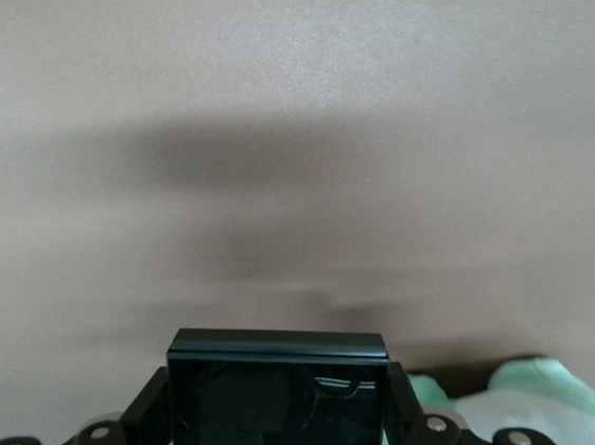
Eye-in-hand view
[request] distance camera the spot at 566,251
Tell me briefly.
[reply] Estimated at 191 mm.
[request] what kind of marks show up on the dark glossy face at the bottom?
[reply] there are a few pale, thin streaks that look like reflections on its right side.
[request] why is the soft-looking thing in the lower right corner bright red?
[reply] it isn't red, it's pale mint green and white.
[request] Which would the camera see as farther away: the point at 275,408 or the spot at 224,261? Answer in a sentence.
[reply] The spot at 224,261 is deeper.
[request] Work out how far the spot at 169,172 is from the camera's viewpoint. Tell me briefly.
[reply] About 184 mm.
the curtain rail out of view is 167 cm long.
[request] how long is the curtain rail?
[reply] 167 cm
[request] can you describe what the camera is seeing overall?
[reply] most of the view is a plain greyish-beige surface with soft, blurry shadows across it. a black device with a glossy dark face and jointed-looking black arms sits at the bottom edge. something soft-looking in pale green and white shows in the lower right corner.
